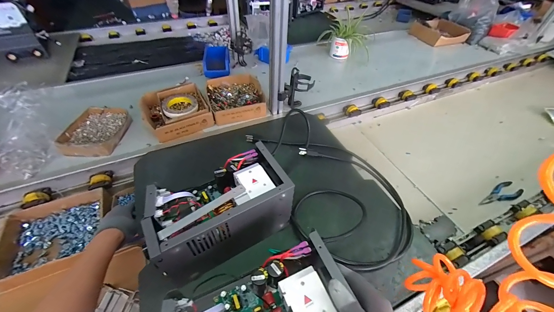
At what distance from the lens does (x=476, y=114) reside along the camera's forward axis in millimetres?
992

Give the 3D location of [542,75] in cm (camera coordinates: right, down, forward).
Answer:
(134.9, -41.1, 118.8)

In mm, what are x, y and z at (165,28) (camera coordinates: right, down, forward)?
(-686, -786, 1436)

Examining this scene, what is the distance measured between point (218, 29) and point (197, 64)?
649 mm

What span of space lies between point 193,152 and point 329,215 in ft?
1.48

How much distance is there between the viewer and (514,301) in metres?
0.28

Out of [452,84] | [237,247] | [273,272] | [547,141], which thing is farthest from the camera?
[452,84]

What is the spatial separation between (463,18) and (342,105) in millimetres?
1070

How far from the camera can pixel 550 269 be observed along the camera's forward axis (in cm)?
100.1

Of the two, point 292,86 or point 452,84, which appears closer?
point 292,86

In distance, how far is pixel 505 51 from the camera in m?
1.20

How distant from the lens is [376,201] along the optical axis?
1.904 ft

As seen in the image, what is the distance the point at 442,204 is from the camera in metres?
0.68

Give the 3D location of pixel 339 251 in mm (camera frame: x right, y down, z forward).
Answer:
(136, 207, 506)

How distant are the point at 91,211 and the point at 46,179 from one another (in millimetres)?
129

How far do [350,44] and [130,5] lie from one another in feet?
4.30

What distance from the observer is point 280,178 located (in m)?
0.44

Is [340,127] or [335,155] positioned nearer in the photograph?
[335,155]

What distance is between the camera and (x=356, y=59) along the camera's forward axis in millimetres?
1104

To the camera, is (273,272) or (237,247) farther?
(237,247)

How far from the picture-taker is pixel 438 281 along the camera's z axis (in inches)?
12.75

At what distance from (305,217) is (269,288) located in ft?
0.67

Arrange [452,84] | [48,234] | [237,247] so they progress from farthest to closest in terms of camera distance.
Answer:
[452,84] → [48,234] → [237,247]
